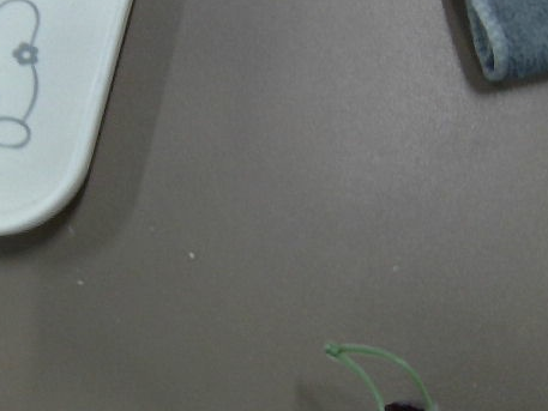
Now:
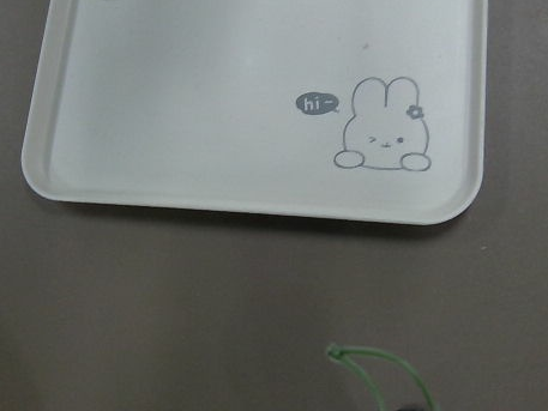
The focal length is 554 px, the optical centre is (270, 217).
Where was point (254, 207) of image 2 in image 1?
out of view
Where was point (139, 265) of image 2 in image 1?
out of view
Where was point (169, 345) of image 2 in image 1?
out of view
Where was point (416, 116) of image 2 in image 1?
[26, 61]
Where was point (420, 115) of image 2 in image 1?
[32, 60]
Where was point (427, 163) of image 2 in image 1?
[24, 136]
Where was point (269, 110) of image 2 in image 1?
out of view
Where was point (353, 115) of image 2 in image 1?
out of view
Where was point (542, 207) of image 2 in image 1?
[181, 227]
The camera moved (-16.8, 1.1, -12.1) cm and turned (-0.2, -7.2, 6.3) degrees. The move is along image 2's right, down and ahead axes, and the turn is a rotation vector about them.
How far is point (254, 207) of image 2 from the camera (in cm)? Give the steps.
Match in image 1: out of view, so can't triangulate
Estimated depth ~ 35.5 cm
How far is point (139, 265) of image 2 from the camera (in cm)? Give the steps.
Match in image 1: out of view, so can't triangulate
Estimated depth ~ 36.8 cm
